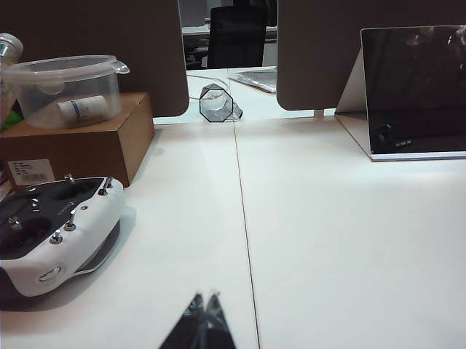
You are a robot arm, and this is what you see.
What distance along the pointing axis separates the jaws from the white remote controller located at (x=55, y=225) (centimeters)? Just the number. 18.9
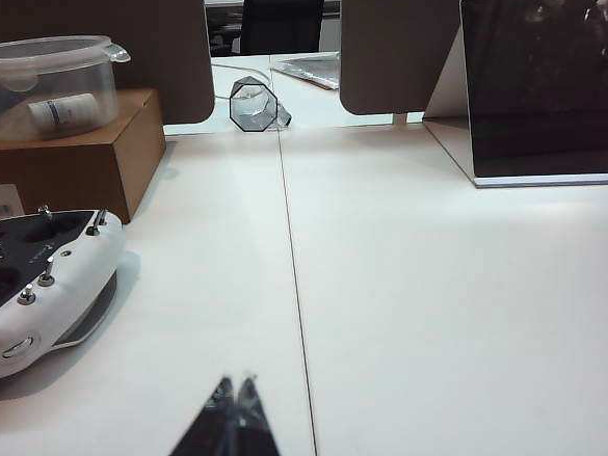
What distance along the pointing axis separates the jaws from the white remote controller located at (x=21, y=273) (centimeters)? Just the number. 19.8
